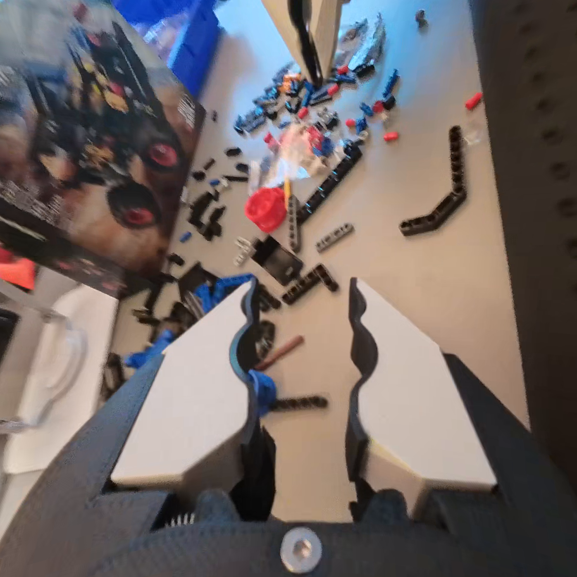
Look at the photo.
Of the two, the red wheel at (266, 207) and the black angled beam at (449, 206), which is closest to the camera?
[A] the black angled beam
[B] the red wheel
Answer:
[A]
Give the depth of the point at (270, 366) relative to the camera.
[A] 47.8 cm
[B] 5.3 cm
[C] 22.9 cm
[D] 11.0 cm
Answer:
[C]
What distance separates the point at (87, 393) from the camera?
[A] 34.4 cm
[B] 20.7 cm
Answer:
[A]
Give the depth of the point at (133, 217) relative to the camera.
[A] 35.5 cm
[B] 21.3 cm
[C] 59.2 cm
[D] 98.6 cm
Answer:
[A]
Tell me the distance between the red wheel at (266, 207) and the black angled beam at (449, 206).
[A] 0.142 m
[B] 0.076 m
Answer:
[A]
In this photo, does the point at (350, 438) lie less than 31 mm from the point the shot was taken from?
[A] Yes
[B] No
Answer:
[B]
